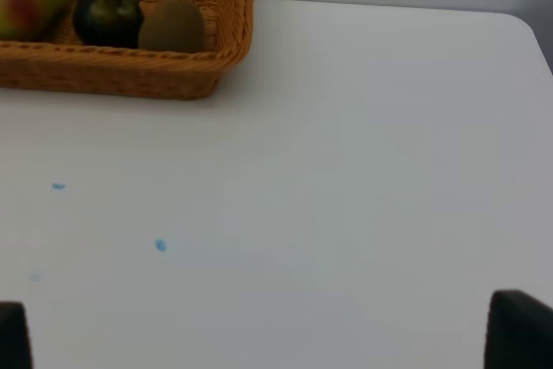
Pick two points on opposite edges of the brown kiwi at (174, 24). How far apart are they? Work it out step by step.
Real size ≈ 5.9 cm
Edge pixels: (143, 24), (204, 24)
Apparent size = 204 − 143 = 61 px
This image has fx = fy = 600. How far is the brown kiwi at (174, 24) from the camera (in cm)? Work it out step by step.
Distance from the camera = focal length × real size / apparent size = 600 × 5.9 / 61 = 58.0 cm
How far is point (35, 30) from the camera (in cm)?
56.9
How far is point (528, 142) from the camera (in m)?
0.57
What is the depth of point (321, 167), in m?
0.54
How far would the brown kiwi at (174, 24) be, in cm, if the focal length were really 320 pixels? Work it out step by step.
Distance from the camera = focal length × real size / apparent size = 320 × 5.9 / 61 = 31.0 cm
